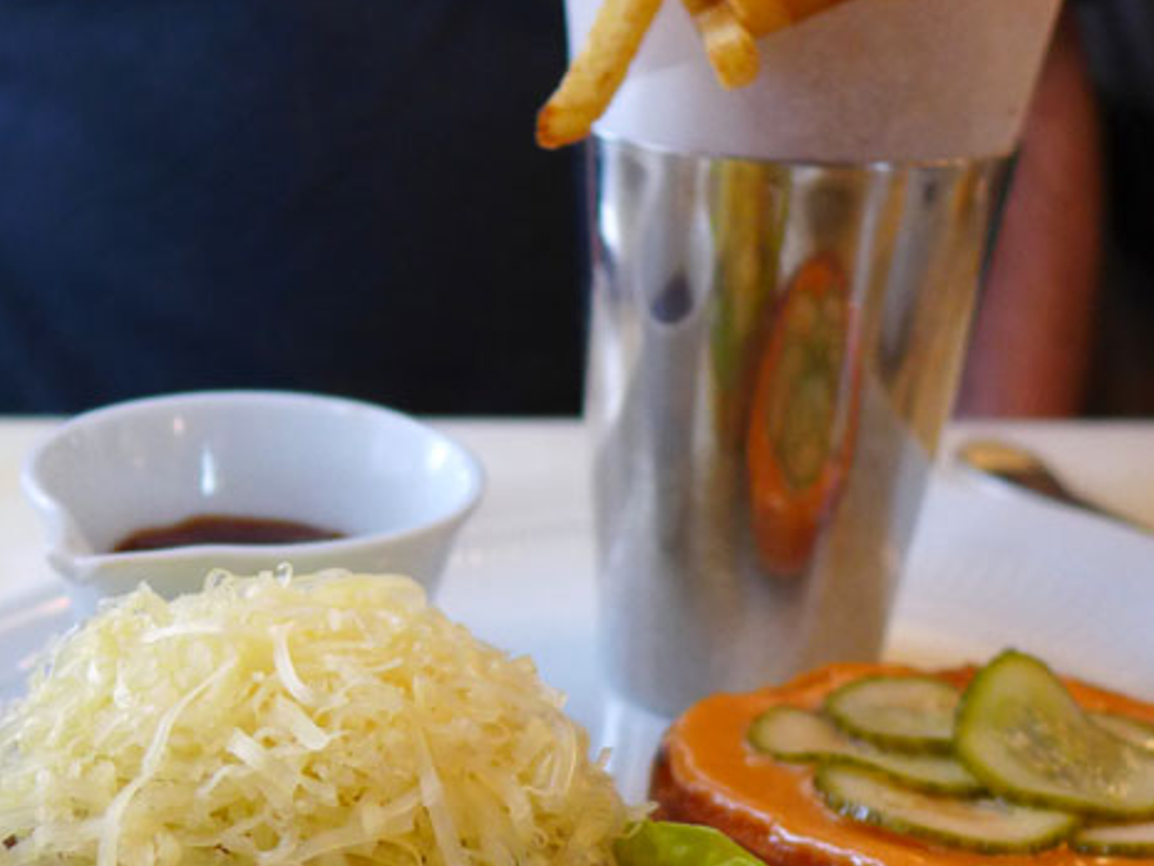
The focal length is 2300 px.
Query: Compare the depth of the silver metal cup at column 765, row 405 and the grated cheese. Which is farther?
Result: The farther one is the silver metal cup.
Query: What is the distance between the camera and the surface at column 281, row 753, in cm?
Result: 30.9 cm from the camera.
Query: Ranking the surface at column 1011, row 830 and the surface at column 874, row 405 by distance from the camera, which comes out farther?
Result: The surface at column 874, row 405 is further.
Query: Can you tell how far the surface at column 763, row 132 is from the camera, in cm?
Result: About 42.7 cm from the camera.
